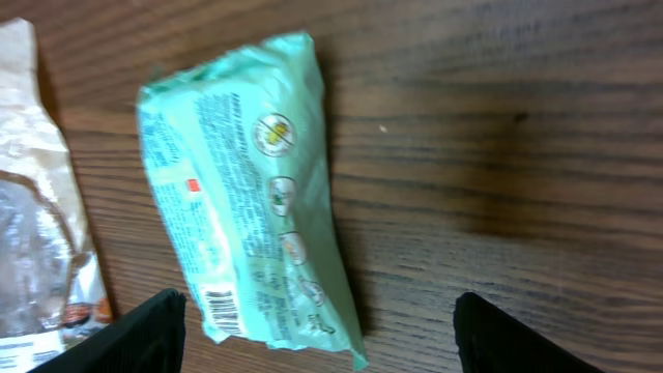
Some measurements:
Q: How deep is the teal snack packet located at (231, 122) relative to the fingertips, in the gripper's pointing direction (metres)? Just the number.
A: 0.032
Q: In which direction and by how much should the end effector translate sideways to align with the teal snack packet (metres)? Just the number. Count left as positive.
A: 0.031
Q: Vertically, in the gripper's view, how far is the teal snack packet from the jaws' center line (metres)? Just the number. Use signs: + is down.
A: -0.045
